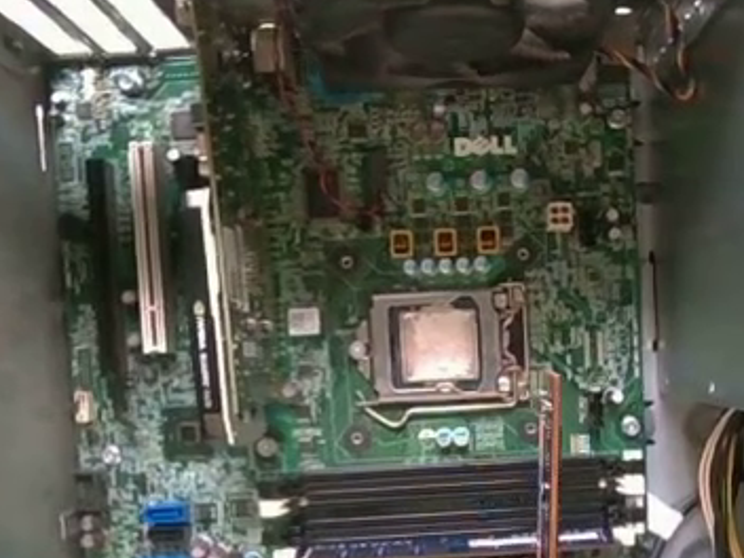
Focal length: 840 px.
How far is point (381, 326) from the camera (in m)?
0.35
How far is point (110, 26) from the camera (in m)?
0.32
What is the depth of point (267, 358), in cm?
33.3
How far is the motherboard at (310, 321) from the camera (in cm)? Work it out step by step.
True size ≈ 24.5 cm
Edges: (68, 332), (638, 308)
Size in the image = √((638 - 68)² + (332 - 308)²) = 571 px
Depth = focal length × true size / size in the image = 840 × 24.5 / 571 = 36.0 cm
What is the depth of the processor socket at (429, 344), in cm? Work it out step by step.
True size ≈ 6.7 cm
Edges: (370, 346), (526, 341)
Size in the image = √((526 - 370)² + (346 - 341)²) = 156 px
Depth = focal length × true size / size in the image = 840 × 6.7 / 156 = 36.1 cm
